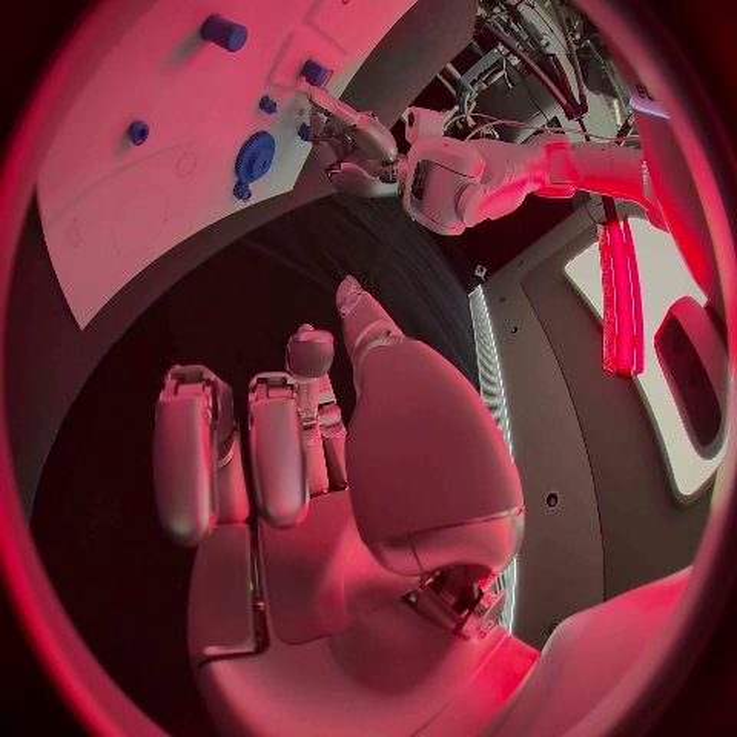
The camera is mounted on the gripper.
Operator: Estimate the distance between the camera and the disc at (254, 158). I need it in feet.
Robot: 0.6 ft
Operator: What distance is pixel (389, 229) from the camera at, in feet?
Robot: 5.7 ft
Operator: Estimate the distance that separates pixel (479, 324) and pixel (208, 192). I need it in feet.
Robot: 8.8 ft
Operator: Camera-wise, pixel (539, 447) or pixel (479, 324), which is closer?
Robot: pixel (539, 447)
Operator: Depth to pixel (522, 369), please. I need it in feet.
Robot: 4.9 ft
Operator: Estimate, in the real 3D scene, the distance from pixel (389, 229) to pixel (522, 369). I need it in feet.
Robot: 5.2 ft
